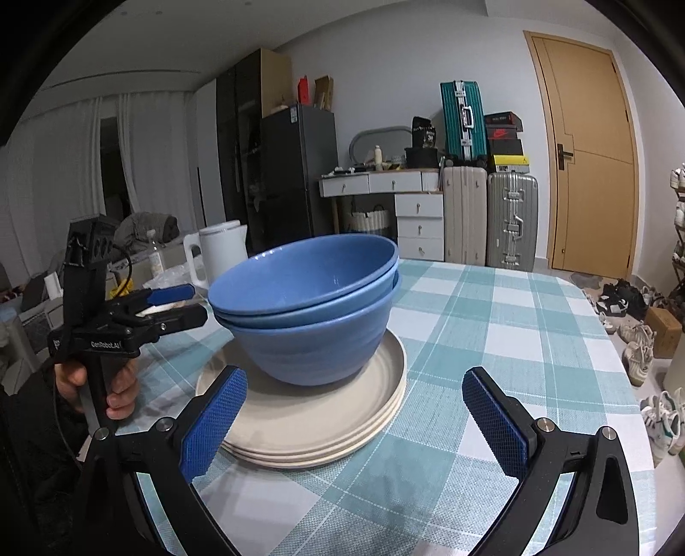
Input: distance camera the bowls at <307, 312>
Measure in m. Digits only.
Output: 0.164
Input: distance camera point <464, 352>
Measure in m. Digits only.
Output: 0.310
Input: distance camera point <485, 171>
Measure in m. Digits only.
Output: 1.553
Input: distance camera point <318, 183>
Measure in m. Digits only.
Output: 2.411
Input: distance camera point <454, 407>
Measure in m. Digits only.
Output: 0.229
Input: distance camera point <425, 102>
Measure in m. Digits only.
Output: 1.936
